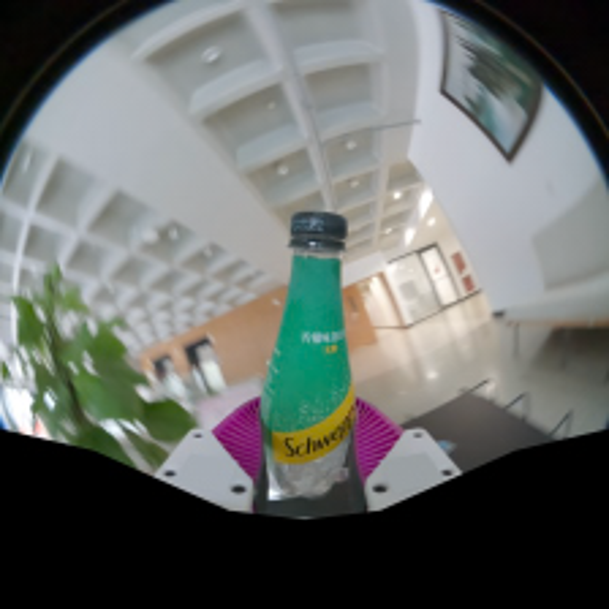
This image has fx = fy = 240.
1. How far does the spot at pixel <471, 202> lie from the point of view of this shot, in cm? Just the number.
218.9
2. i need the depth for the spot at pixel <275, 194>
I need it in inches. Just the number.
139.1
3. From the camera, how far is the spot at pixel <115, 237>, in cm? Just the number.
258.3
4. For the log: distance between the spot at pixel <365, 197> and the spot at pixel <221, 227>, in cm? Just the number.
282.1
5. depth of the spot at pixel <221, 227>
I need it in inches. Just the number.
136.3
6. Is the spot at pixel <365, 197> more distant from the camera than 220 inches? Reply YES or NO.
NO
